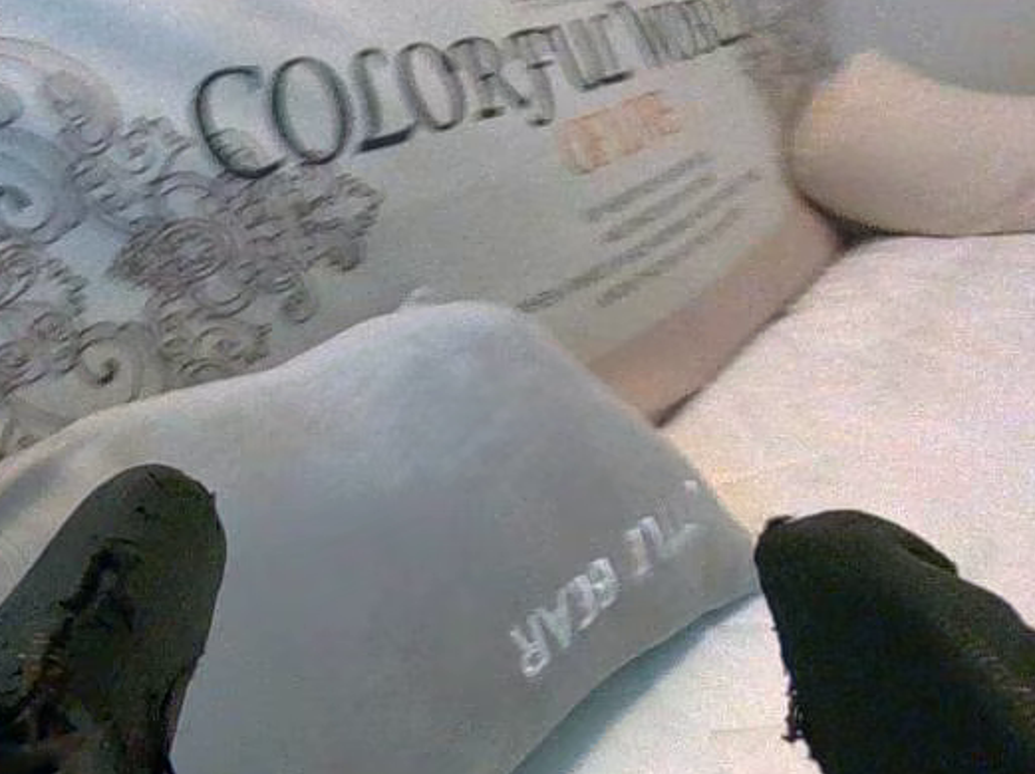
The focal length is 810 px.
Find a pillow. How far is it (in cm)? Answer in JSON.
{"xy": [910, 153], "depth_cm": 88.5}
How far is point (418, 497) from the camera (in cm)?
31.6
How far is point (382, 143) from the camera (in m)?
0.493
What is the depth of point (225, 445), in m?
0.292
